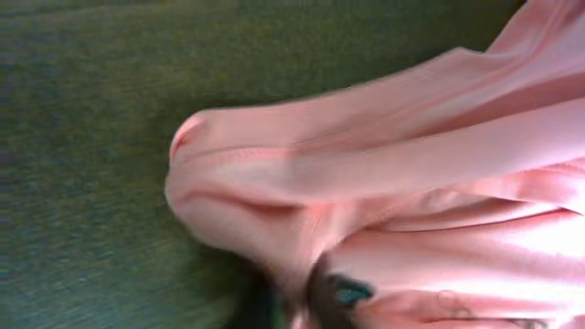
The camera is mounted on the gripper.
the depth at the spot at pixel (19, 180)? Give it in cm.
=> 9.2 cm
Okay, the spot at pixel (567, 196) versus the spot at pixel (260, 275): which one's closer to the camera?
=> the spot at pixel (260, 275)
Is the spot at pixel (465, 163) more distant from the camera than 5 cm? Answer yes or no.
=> yes
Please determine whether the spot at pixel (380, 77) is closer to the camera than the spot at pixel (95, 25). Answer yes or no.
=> no
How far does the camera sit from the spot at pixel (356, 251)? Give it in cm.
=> 10.9 cm
